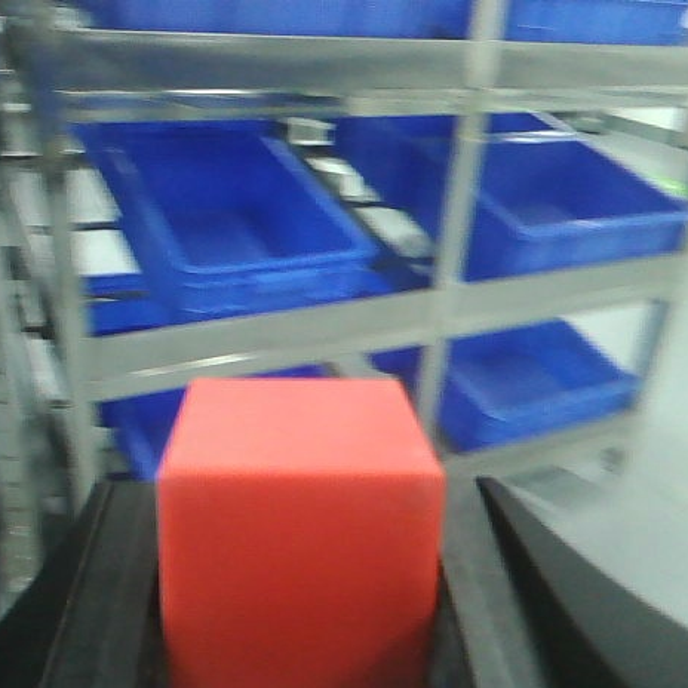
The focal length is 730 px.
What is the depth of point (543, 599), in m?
0.08
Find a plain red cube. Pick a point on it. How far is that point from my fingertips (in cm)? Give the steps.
Where the fingertips would meet: at (290, 513), depth ~ 12.0 cm
Plain red cube: at (301, 534), depth ~ 8.7 cm
Ahead = object depth - fingertip depth = 8.7 - 12.0 = -3.3 cm
Right of the fingertips ~ 0.1 cm
Down from the fingertips ~ -0.6 cm
Total distance = sqrt(ahead**2 + right**2 + down**2) = sqrt((-3.3)**2 + 0.1**2 + (-0.6)**2) = 3.4 cm
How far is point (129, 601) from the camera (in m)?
0.08
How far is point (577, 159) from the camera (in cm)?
163.8
